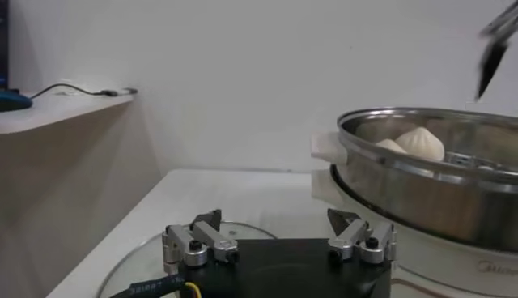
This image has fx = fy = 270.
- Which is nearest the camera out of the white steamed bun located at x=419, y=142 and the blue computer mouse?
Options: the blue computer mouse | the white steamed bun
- the white steamed bun
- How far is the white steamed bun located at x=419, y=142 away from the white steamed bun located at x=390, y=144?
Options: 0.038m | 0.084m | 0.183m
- 0.084m
